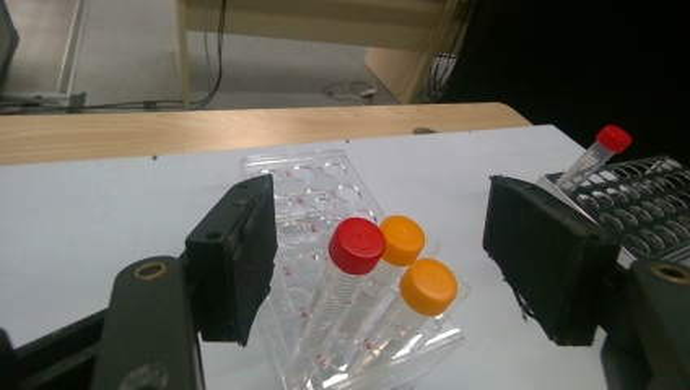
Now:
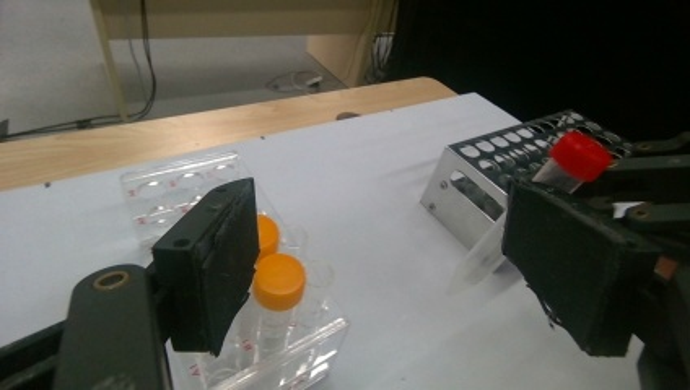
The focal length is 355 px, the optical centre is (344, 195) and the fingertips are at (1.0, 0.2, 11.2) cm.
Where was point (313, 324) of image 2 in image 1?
[425, 335]
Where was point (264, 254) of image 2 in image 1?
[411, 256]
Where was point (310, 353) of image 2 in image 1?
[415, 365]
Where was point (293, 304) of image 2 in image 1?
[441, 311]
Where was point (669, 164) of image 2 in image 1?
out of view
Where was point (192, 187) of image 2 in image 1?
[305, 179]
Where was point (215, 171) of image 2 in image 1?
[324, 167]
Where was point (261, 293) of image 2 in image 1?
[414, 294]
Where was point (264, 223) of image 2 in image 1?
[407, 226]
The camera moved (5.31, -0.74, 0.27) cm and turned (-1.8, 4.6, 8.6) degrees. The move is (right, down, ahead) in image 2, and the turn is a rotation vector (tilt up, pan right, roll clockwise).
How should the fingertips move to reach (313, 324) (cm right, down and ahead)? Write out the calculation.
Match in image 1: (425, 335)
Lens distortion: small
Without the rotation = (425, 335) rotated by (1.8, -4.6, -8.6) degrees = (413, 309)
Disparity in x = 413 - 313 = 100 px
Pixels from centre = 413 - 344 = 69 px
Depth = (focal length · move right - pixels from centre · move ahead) / disparity = (355 · 5.31 - 69 · 0.27) / 100 = (1885.05 - 18.63) / 100 = 1866.42 / 100 = 18.7 cm
Right of the camera = (x - centre x) · depth / focal length = (313 - 344) · 18.7 / 355 = -1.6 cm
Down from the camera = (y - centre y) · depth / focal length = (324 - 195) · 18.7 / 355 = 6.8 cm
Offset = (right, down, depth) - fingertips = (-1.6, 6.8, 18.7) - (1.0, 0.2, 11.2) = (-2.6, 6.6, 7.5) cm
Between the fingers? no
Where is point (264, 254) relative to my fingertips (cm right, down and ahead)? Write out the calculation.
Match in image 1: (411, 256)
Lens distortion: small
Without the rotation = (411, 256) rotated by (1.8, -4.6, -8.6) degrees = (389, 236)
Disparity in x = 389 - 264 = 125 px
Pixels from centre = 389 - 344 = 45 px
Depth = (focal length · move right - pixels from centre · move ahead) / disparity = (355 · 5.31 - 45 · 0.27) / 125 = (1885.05 - 12.15) / 125 = 1872.9 / 125 = 15.0 cm
Right of the camera = (x - centre x) · depth / focal length = (264 - 344) · 15.0 / 355 = -3.4 cm
Down from the camera = (y - centre y) · depth / focal length = (254 - 195) · 15.0 / 355 = 2.5 cm
Offset = (right, down, depth) - fingertips = (-3.4, 2.5, 15.0) - (1.0, 0.2, 11.2) = (-4.4, 2.3, 3.8) cm
Between the fingers? no
